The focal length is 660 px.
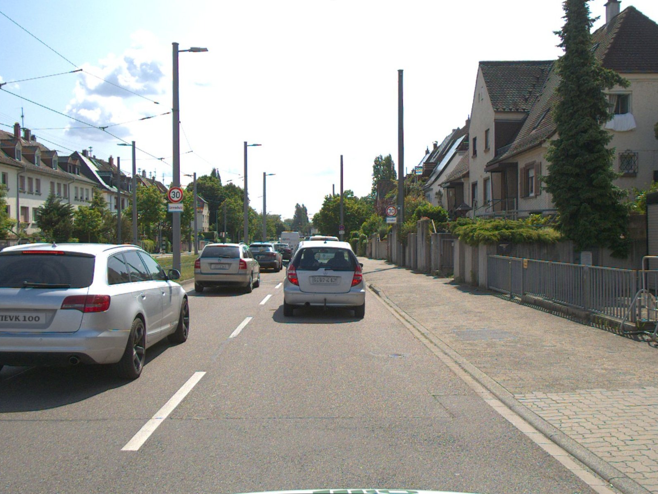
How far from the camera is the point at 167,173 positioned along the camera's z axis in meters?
25.6

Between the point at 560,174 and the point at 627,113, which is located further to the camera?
the point at 627,113

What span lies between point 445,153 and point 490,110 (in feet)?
88.0

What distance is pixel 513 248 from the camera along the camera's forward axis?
19997 mm

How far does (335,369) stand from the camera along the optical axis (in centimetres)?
818

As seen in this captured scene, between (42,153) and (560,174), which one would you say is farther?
(42,153)

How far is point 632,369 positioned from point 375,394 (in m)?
3.37

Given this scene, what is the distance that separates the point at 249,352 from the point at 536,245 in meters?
12.9

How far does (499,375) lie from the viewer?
776 cm

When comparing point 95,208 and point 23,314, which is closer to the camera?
point 23,314

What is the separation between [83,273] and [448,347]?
561 centimetres

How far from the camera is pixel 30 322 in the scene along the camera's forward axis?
6.11m

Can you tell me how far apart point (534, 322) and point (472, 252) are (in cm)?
957

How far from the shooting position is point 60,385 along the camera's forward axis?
23.2ft

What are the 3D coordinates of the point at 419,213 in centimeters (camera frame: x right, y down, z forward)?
(540, -191, 3955)

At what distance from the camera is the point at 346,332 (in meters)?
11.6

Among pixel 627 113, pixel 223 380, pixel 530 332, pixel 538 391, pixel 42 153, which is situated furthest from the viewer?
pixel 42 153

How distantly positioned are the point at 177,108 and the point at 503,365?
66.8 feet

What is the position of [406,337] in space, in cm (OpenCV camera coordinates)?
(128, 144, 1108)

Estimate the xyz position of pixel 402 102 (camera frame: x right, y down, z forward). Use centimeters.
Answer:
(431, -805, 3879)

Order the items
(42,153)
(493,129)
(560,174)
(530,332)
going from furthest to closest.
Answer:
(42,153)
(493,129)
(560,174)
(530,332)

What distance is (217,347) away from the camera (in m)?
9.71

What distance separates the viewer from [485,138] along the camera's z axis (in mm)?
37927
